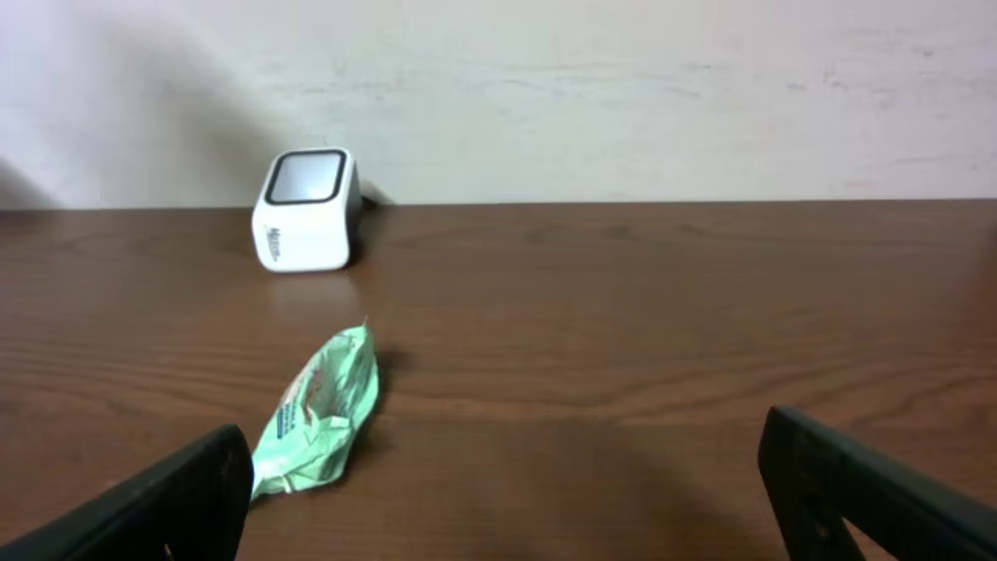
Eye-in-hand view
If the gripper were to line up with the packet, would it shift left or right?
Going by the photo, left.
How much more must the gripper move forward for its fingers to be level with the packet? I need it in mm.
About 163 mm, forward only.
